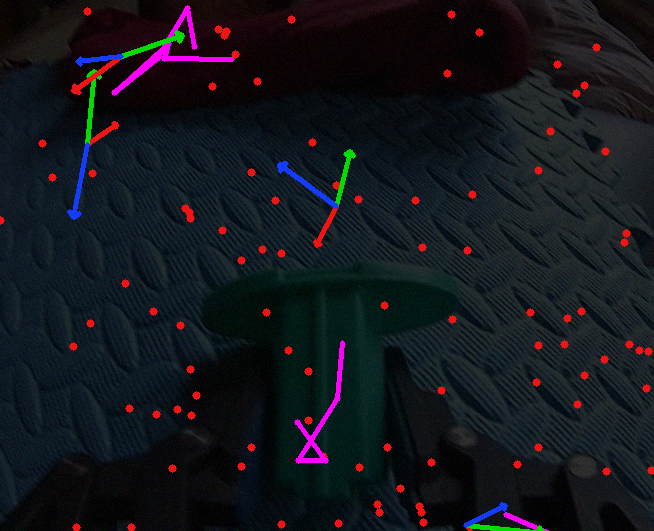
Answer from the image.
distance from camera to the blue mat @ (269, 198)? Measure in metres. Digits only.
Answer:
0.179
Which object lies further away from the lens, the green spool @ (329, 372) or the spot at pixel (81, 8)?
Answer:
spot at pixel (81, 8)
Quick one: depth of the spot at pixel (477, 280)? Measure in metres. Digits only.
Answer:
0.153
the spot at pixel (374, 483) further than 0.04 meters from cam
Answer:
Yes
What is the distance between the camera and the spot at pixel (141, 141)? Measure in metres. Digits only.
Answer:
0.211
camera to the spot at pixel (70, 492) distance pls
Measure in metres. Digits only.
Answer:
0.057
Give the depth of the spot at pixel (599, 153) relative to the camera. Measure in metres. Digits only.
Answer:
0.226
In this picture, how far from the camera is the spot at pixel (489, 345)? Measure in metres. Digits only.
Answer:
0.136
